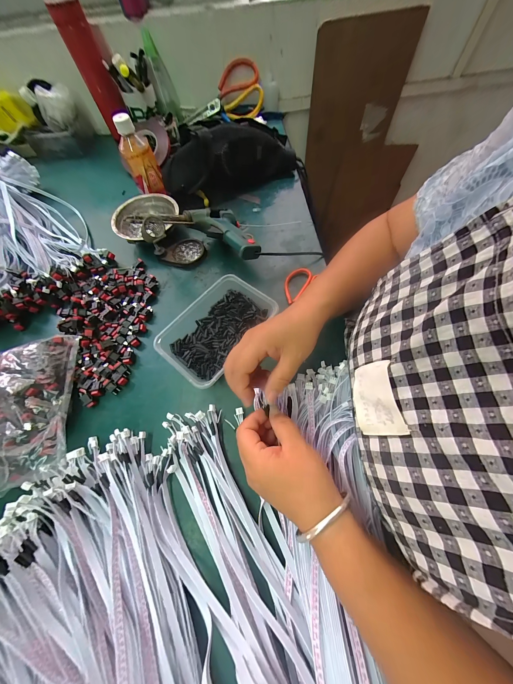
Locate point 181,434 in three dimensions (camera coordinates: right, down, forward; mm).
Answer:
(-91, 113, 272)

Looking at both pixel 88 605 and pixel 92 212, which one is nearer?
pixel 88 605

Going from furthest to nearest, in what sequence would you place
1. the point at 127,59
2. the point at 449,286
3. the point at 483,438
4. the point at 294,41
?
the point at 127,59 > the point at 294,41 > the point at 449,286 > the point at 483,438

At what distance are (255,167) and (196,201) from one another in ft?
0.460

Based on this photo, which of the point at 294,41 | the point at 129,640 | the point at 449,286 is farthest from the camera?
the point at 294,41

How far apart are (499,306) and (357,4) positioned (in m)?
0.620

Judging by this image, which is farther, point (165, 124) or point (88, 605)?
point (165, 124)

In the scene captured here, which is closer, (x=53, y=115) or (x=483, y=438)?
(x=483, y=438)

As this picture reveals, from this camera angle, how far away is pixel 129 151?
0.425 meters

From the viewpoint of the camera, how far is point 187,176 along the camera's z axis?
1.425 ft

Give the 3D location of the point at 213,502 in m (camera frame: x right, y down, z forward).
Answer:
(-0.050, 0.187, 0.261)

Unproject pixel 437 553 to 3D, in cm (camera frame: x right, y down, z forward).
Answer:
(11.3, 13.2, 13.9)

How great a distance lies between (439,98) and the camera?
1.822 ft

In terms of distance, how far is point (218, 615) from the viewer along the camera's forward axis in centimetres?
21.0

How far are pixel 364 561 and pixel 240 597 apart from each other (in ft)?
0.451

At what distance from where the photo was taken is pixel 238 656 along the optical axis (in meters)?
0.190

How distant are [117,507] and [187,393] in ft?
0.475

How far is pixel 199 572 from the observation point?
0.234m

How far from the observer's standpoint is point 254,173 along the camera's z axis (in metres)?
0.461

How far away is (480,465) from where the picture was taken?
0.128 m

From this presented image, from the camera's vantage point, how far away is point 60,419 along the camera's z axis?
28.6 centimetres

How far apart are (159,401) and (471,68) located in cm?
98.8

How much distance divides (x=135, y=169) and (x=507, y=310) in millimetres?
601
